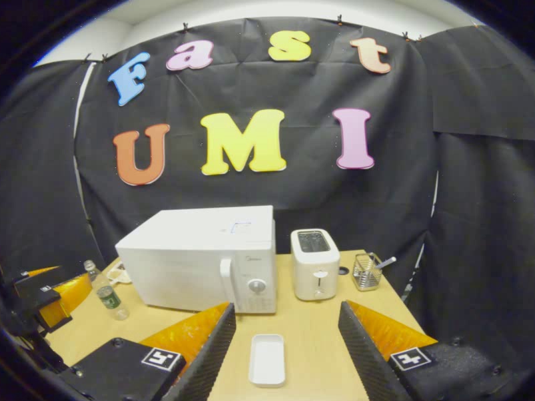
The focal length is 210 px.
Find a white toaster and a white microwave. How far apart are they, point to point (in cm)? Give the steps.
White toaster: at (314, 264), depth ~ 57.3 cm
White microwave: at (204, 258), depth ~ 47.0 cm
Offset in the image plane ~ 27.3 cm
Depth offset = 57.3 - 47.0 = 10.3 cm
Straight-line distance = sqrt(offset in the image plane**2 + depth offset**2) = sqrt(27.3**2 + 10.3**2) = 29.2 cm
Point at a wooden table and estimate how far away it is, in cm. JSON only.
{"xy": [311, 332], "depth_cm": 49.4}
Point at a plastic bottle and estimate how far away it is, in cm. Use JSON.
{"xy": [107, 292], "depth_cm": 40.3}
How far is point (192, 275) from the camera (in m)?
0.490
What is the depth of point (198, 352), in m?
0.080
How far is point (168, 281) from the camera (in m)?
0.496
